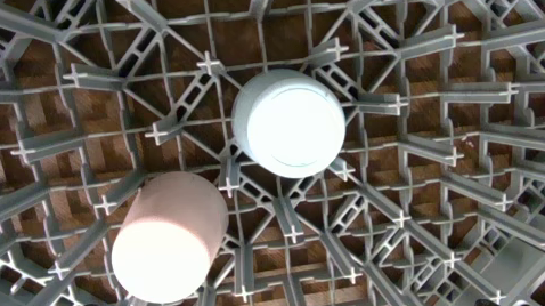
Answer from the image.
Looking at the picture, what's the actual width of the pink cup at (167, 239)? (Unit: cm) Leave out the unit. 5.9
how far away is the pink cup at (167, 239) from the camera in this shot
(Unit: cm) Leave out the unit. 21.7
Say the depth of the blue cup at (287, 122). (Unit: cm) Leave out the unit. 20.8
